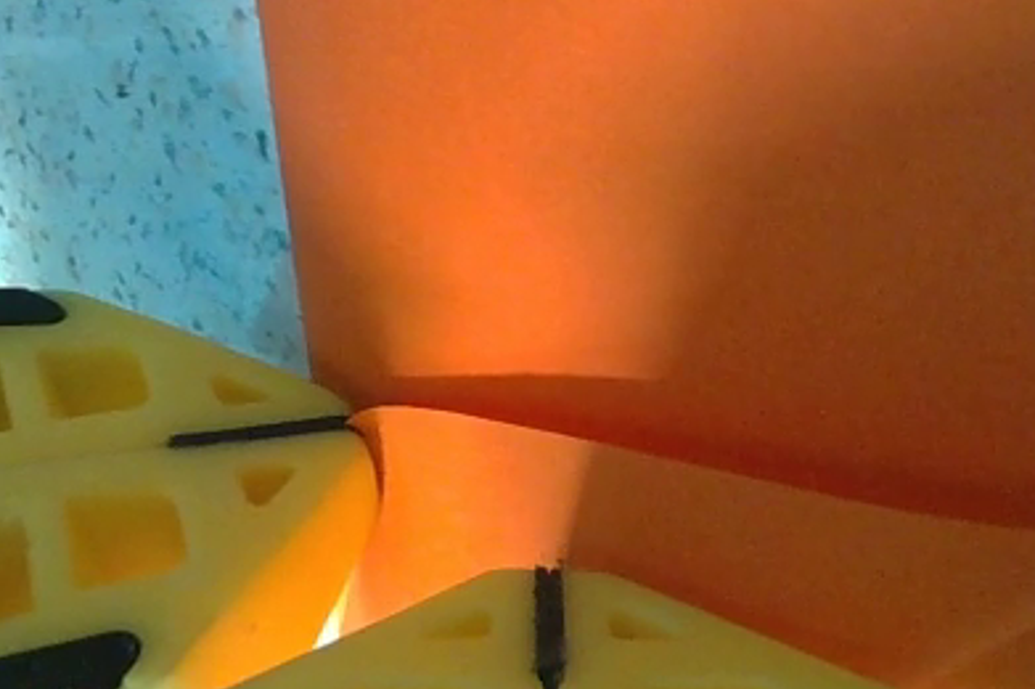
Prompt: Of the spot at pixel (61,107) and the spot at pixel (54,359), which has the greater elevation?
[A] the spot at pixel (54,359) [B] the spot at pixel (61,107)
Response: A

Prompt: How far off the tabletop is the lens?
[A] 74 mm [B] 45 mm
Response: A

